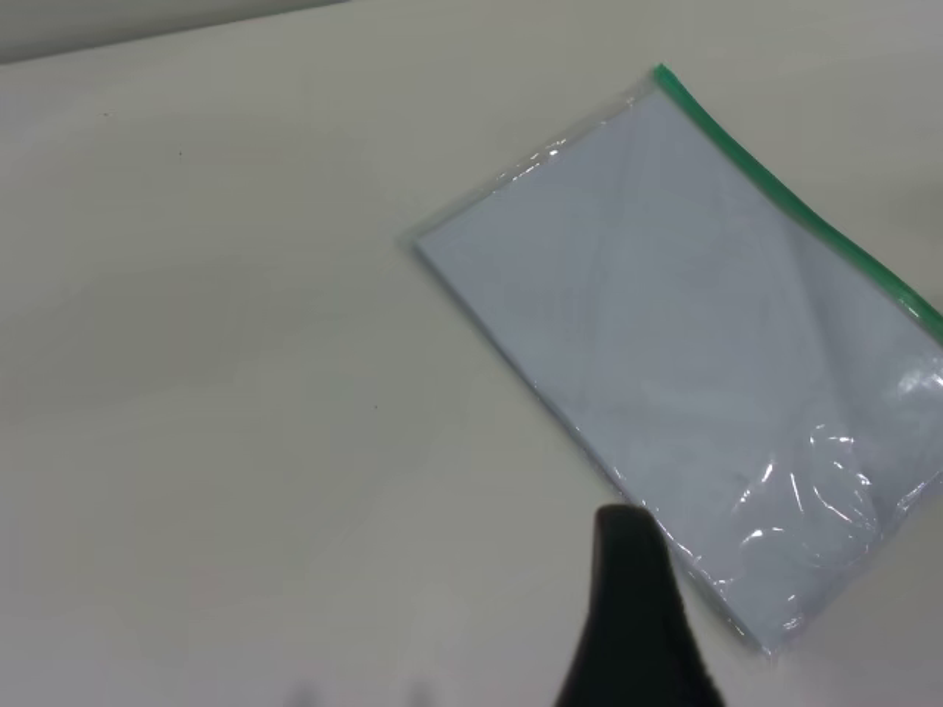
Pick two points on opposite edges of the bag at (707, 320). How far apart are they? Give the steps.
Physical span ≈ 31.4 cm
Endpoints: (555, 141), (889, 534)
Span in pixels = sqrt((889 - 555)^2 + (534 - 141)^2) = 516 px
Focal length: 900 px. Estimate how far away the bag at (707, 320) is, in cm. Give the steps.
Distance from the camera = focal length * physical span / span in pixels = 900 * 31.4 / 516 = 54.8 cm
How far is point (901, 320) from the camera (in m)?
0.582
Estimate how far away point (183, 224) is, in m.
0.528
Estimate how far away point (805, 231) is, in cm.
59.8
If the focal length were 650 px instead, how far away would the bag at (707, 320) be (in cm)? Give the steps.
Distance from the camera = focal length * physical span / span in pixels = 650 * 31.4 / 516 = 39.6 cm
